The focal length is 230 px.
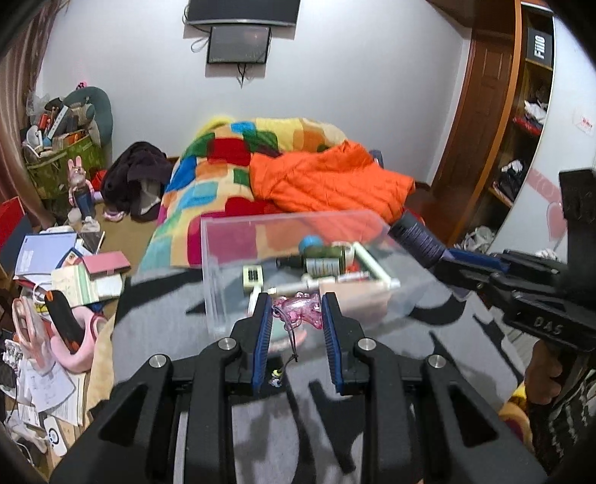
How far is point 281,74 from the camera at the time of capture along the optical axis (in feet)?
4.348

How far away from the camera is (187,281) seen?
0.279m

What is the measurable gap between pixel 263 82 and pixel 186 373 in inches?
68.37

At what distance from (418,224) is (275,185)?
1.655 feet

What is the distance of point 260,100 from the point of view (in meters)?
1.425

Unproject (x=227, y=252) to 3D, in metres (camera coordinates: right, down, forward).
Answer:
(-0.094, 0.014, 0.304)

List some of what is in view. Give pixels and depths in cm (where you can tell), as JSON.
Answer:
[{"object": "pink charm", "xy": [298, 311], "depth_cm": 12.7}, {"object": "black sign", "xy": [540, 42]}]

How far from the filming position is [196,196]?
2.000ft

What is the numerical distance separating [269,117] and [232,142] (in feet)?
3.116

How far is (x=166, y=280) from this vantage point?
272 millimetres

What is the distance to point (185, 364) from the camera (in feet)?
0.226

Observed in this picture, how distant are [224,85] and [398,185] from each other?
1.381 m

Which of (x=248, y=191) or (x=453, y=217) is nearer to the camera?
(x=248, y=191)

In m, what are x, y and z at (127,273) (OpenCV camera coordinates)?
(-0.508, 0.094, 0.555)

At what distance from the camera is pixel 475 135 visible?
152.8cm

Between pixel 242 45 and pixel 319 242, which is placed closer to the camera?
pixel 319 242

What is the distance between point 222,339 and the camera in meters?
0.078

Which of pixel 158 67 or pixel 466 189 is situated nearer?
pixel 158 67
